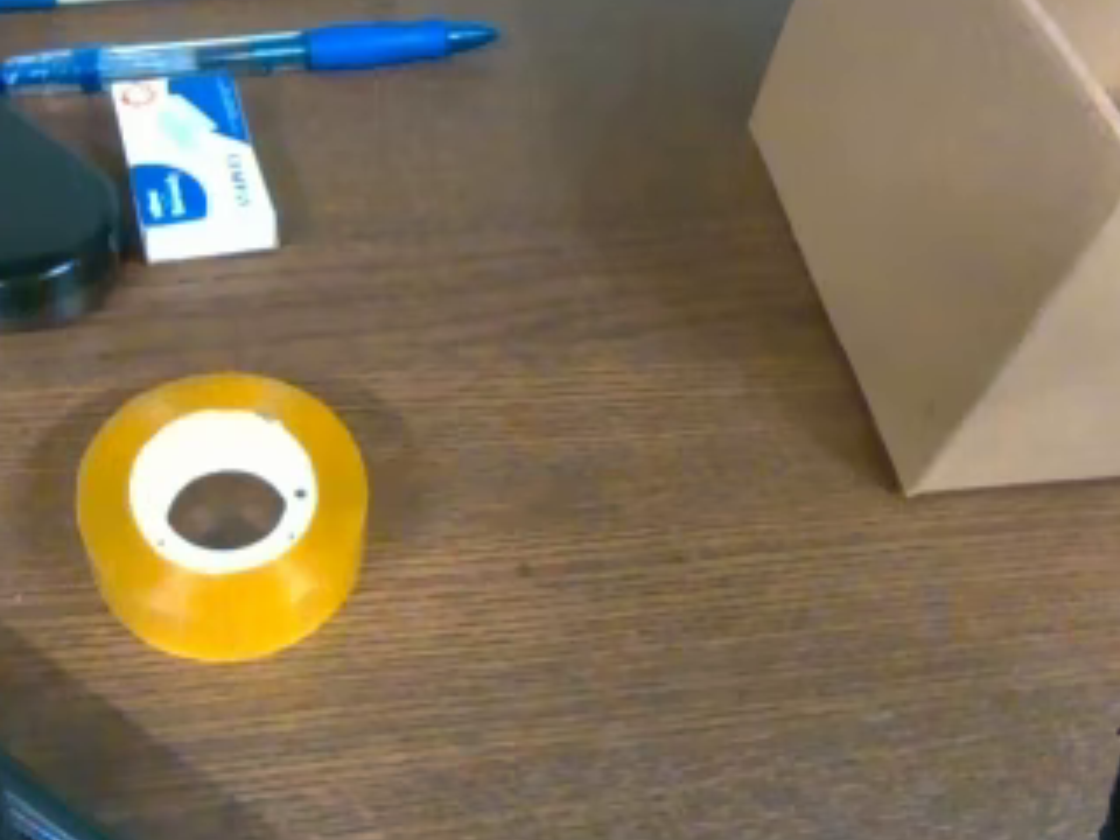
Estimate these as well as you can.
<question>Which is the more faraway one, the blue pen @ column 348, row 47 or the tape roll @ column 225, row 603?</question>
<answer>blue pen</answer>
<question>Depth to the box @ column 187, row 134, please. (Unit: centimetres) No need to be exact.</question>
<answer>28</answer>
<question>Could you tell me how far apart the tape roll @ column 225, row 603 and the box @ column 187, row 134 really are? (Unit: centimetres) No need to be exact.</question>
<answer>13</answer>
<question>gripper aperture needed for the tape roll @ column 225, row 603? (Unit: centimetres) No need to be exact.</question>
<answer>5</answer>
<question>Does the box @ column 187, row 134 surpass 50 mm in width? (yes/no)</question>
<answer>No.</answer>
